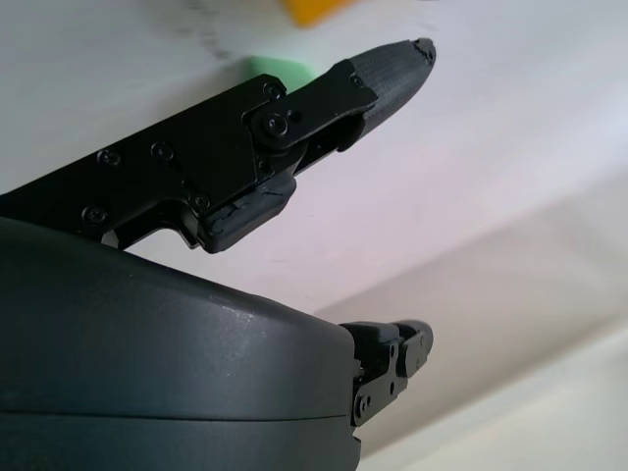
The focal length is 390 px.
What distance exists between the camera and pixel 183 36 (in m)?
0.23

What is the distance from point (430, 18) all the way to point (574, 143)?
0.50 metres

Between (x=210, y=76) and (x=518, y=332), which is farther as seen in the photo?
(x=518, y=332)

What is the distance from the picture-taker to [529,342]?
2.351 ft

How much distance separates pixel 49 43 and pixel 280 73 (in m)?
0.13

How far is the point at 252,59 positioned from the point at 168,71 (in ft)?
0.18

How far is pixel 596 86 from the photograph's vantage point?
528 mm

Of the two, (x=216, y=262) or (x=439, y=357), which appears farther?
(x=439, y=357)

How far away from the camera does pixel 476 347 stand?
713mm

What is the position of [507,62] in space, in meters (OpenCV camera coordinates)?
(0.191, -0.180, 0.394)

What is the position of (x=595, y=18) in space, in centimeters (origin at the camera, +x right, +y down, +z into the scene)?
(28.8, -23.1, 40.4)

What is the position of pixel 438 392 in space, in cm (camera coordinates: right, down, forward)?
(20.7, 27.8, 68.7)

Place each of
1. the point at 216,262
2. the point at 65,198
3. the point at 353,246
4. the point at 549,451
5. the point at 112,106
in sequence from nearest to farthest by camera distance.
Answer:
the point at 65,198 → the point at 112,106 → the point at 216,262 → the point at 353,246 → the point at 549,451

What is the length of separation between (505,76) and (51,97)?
1.352ft

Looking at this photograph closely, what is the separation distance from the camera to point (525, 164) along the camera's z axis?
0.63 m

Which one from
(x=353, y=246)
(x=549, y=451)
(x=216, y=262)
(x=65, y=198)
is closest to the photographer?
(x=65, y=198)

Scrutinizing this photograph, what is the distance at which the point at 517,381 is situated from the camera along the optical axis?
67.0 cm

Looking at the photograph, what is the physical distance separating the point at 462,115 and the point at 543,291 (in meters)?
0.49

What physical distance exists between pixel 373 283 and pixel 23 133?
0.59 metres

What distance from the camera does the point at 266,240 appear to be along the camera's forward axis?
1.455 feet

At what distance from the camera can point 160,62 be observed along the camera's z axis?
233mm

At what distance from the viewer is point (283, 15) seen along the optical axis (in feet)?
0.80

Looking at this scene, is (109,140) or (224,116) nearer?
(224,116)
